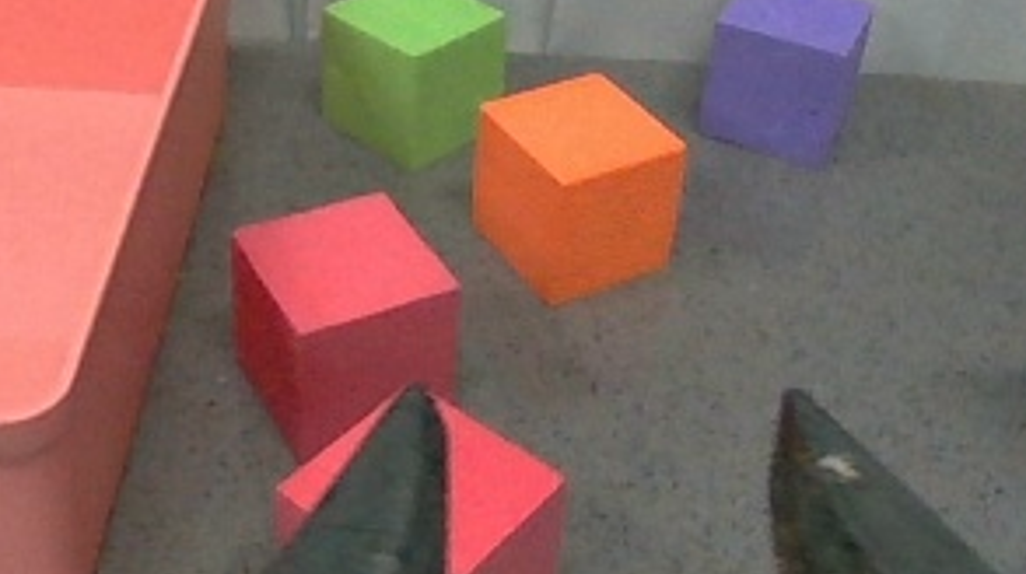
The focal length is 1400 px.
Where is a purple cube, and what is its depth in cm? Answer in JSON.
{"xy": [793, 36], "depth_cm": 62.8}
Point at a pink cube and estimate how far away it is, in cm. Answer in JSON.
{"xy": [348, 306], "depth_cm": 45.7}
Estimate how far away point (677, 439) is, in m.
0.50
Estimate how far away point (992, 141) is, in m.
0.68
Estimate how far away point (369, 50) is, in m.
0.62
